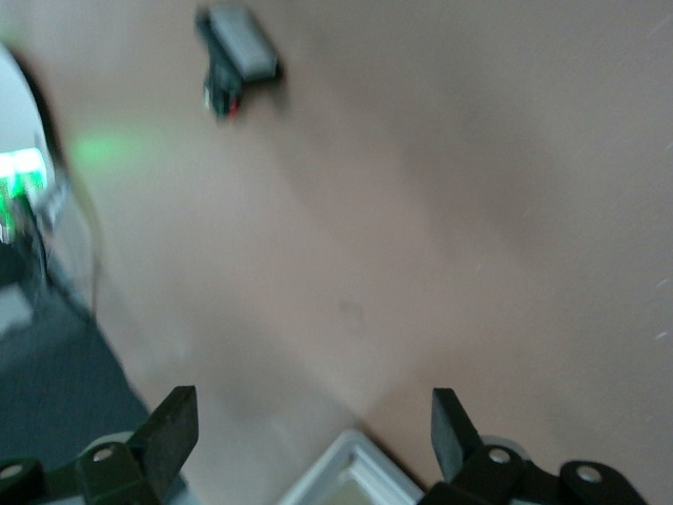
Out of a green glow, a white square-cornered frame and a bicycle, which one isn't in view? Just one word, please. Bicycle
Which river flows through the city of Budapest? The Danube flows through Budapest.
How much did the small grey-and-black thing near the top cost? Can't tell from the photo.
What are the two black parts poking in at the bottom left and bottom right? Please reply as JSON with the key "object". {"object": "gripper jaws"}
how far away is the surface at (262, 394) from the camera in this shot 40.5 centimetres from the camera.
